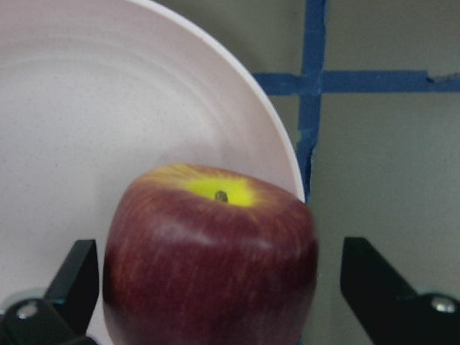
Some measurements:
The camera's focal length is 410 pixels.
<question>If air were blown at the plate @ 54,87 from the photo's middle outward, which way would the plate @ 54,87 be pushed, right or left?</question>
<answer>left</answer>
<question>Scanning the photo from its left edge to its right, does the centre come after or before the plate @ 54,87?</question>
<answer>after</answer>
